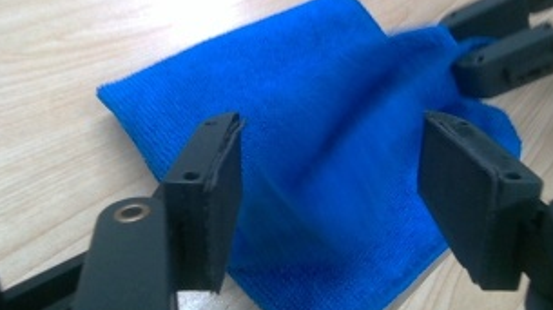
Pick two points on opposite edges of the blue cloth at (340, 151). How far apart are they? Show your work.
True size ~ 14.0 cm
Endpoints: (246, 27), (427, 265)
Size in the image = sqrt((427 - 246)**2 + (265 - 27)**2) = 299 px
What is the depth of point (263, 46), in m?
0.202
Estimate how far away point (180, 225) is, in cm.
7.3
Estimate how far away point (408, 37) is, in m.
0.174
